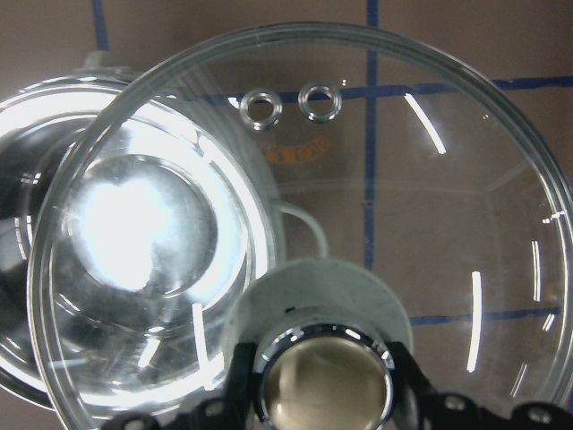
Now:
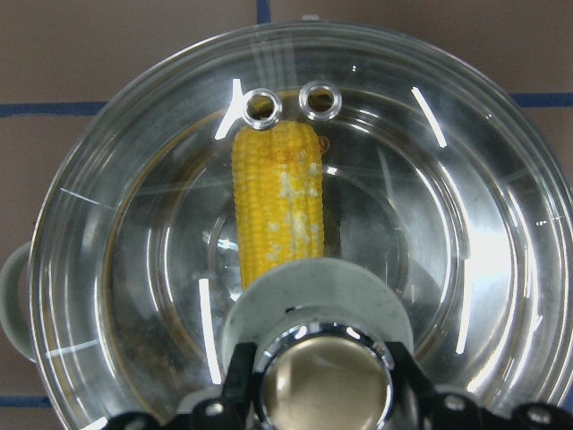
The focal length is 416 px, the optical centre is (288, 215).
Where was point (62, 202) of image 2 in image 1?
out of view
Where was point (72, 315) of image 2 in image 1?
out of view
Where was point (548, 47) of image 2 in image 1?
[329, 47]
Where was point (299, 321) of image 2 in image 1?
moved
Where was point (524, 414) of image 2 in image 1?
on the gripper
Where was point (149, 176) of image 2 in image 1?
out of view
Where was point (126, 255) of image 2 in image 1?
out of view
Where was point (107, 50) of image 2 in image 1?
out of view
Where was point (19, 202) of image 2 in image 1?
out of view
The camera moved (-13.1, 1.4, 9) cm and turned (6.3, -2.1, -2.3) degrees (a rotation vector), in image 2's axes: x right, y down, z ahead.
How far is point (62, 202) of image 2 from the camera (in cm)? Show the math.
Same point in image 1: out of view, so can't triangulate
Depth by eye ≈ 19.2 cm
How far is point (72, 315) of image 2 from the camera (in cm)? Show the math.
Same point in image 1: out of view, so can't triangulate
Depth by eye ≈ 20.3 cm
